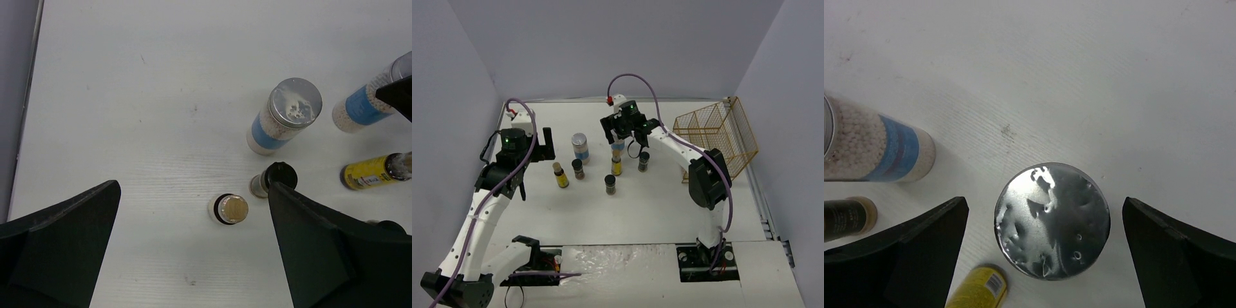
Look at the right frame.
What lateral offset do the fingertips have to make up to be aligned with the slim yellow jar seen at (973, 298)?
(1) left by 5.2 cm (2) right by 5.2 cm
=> (1)
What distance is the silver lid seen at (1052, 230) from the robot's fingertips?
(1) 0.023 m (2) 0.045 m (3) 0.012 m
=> (1)
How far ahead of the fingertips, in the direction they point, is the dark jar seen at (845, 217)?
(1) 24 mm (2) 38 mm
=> (2)
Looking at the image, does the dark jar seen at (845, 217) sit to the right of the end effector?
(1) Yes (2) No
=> (2)
